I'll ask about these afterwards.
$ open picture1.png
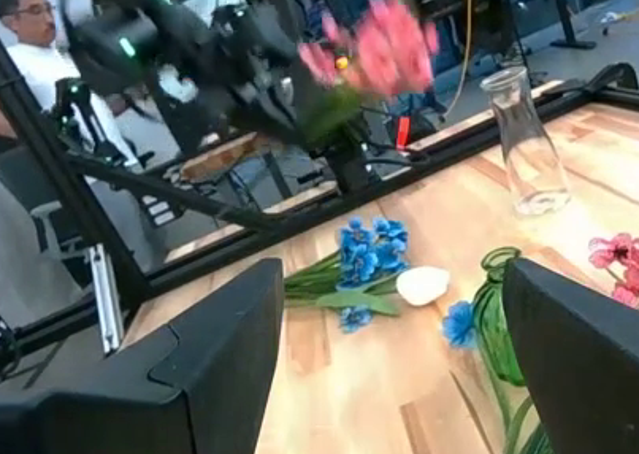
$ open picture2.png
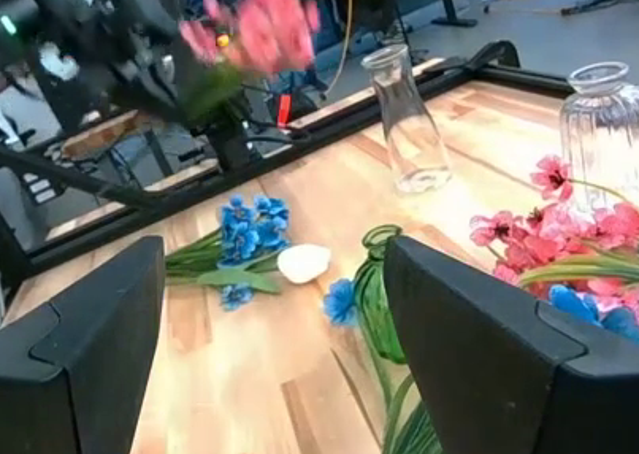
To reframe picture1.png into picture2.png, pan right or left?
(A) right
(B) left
A
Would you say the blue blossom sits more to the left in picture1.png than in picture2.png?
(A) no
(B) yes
A
